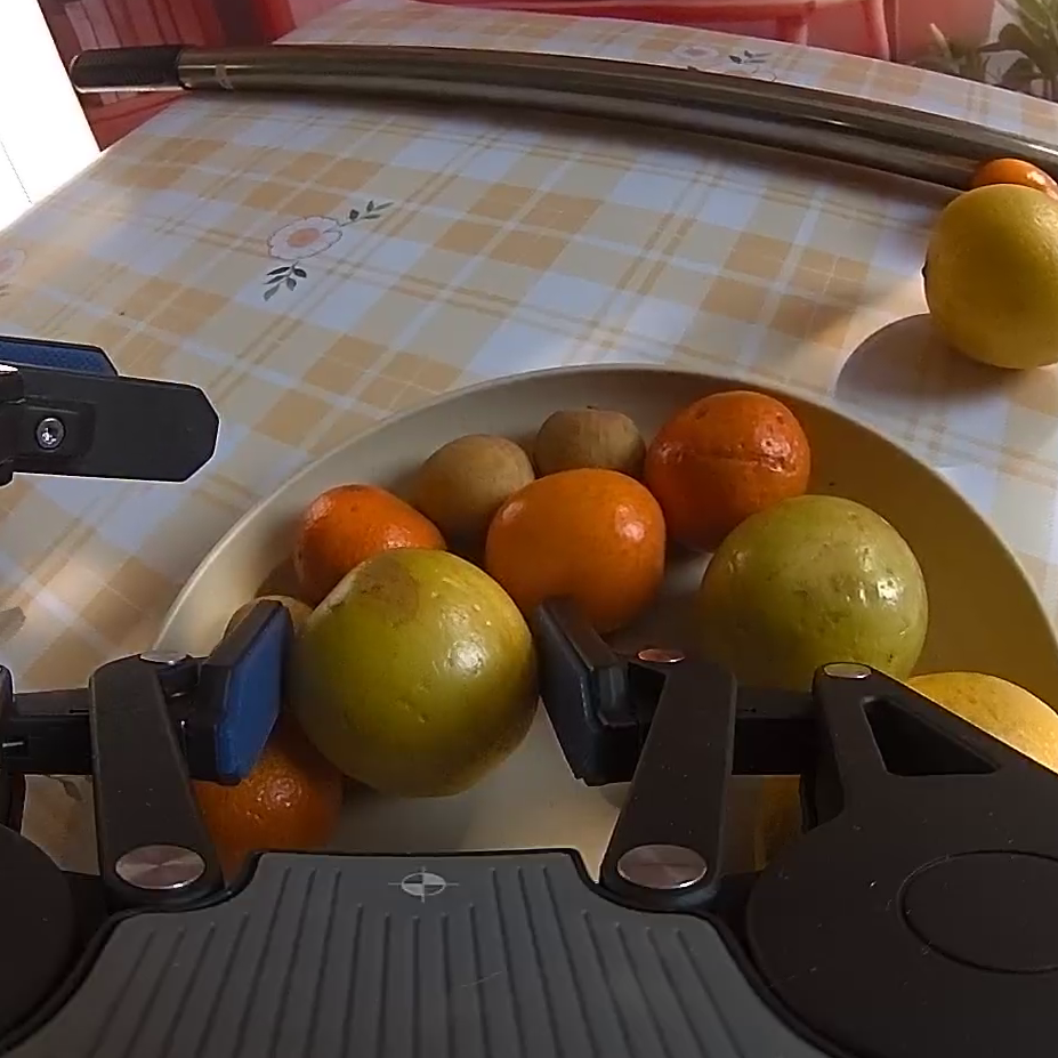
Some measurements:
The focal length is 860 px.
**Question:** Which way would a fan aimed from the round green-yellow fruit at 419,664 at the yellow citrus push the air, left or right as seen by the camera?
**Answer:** right

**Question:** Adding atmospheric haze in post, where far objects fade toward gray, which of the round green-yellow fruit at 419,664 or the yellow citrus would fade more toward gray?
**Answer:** the yellow citrus

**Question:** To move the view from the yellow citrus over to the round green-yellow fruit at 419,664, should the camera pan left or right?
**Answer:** left

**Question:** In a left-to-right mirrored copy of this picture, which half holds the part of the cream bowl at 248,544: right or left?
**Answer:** right

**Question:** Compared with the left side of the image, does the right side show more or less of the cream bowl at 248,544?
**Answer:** less

